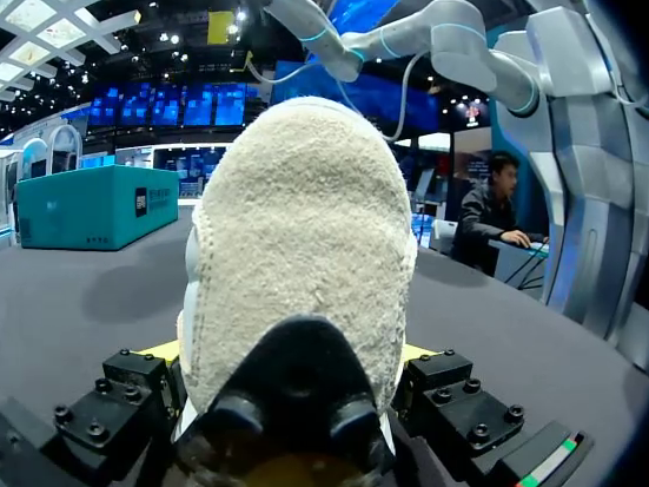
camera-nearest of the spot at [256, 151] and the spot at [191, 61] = The spot at [256, 151].
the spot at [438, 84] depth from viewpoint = 3.643 meters.
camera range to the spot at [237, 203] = 0.071 meters.
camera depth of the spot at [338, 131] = 0.075 meters.
